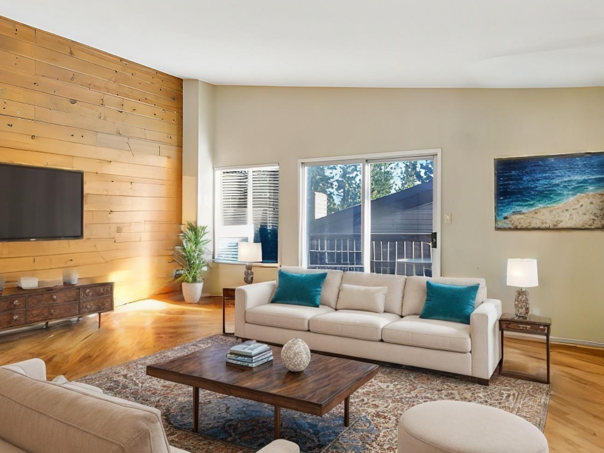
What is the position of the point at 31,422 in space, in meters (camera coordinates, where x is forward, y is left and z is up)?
(1.32, 0.73, -0.53)

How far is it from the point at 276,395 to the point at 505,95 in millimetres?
4375

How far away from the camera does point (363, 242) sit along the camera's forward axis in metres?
6.66

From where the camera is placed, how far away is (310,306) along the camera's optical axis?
495cm

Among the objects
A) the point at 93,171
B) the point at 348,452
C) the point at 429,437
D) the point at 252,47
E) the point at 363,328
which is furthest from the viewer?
the point at 93,171

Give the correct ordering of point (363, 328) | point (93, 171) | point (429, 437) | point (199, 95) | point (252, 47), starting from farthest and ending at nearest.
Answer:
point (199, 95) > point (93, 171) > point (252, 47) > point (363, 328) > point (429, 437)

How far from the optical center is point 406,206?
635cm

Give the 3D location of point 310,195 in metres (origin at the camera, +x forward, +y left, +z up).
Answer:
(7.08, -0.10, 0.42)

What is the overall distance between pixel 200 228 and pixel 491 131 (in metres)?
4.08

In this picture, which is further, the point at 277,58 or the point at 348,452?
the point at 277,58

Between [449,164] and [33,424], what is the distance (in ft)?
17.6

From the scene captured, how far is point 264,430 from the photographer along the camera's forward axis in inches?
121

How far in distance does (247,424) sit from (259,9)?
3.10 meters

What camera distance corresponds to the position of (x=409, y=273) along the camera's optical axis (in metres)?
6.36

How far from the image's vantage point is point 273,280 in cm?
628

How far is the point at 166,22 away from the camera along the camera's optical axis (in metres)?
4.74

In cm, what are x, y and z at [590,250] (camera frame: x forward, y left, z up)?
(531, -282, -23)

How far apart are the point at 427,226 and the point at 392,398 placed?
9.57ft

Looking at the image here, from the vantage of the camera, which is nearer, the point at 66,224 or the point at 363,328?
the point at 363,328

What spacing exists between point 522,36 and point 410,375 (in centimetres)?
272

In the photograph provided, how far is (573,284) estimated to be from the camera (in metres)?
5.39

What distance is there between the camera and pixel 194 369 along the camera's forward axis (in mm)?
3100

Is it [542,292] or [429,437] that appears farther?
[542,292]
